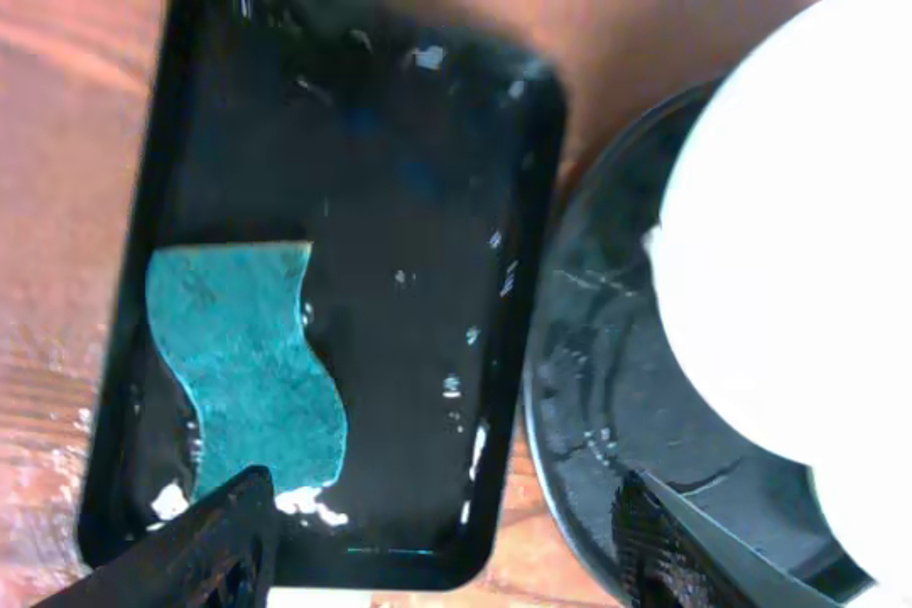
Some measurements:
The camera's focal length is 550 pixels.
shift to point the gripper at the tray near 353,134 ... Left by 4.8 cm, then up by 2.7 cm.
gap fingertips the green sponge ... 19.1 cm.
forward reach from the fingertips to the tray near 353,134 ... 22.0 cm.
